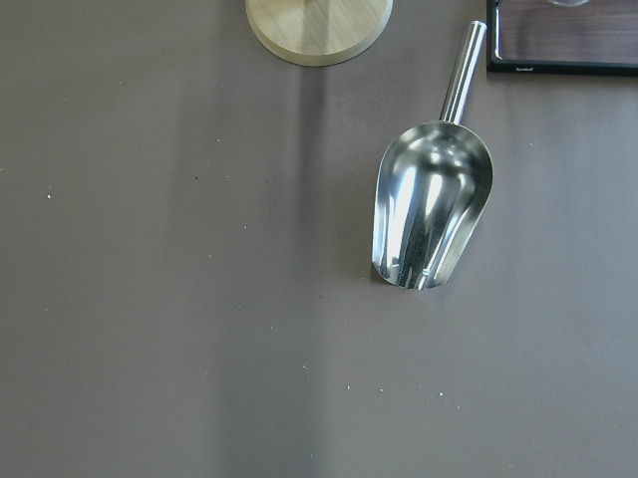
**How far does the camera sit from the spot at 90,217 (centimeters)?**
45.0 cm

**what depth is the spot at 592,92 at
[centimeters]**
44.0 cm

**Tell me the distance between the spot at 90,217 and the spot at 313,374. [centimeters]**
26.3 cm

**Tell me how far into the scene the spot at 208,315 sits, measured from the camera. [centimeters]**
42.6 cm

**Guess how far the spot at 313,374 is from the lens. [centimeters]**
41.0 cm

